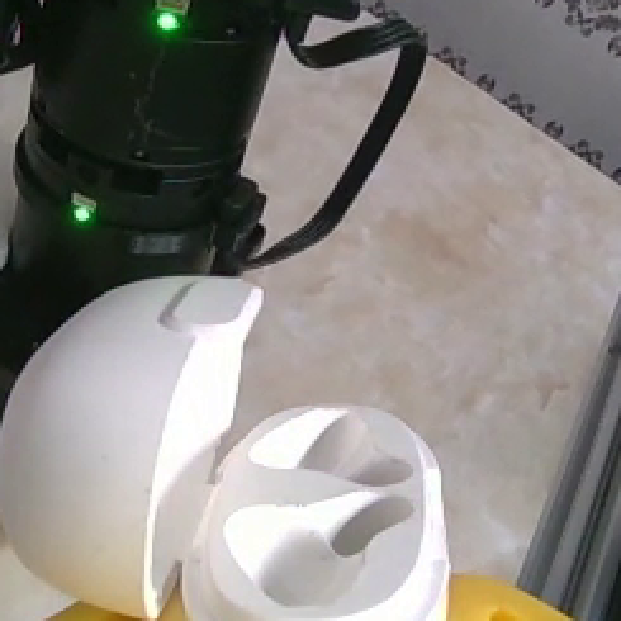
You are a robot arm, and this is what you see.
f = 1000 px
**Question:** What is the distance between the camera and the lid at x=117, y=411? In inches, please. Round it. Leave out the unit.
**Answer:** 3

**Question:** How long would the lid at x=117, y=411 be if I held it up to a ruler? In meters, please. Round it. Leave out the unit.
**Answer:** 0.03

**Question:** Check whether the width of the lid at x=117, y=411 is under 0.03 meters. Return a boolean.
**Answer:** true

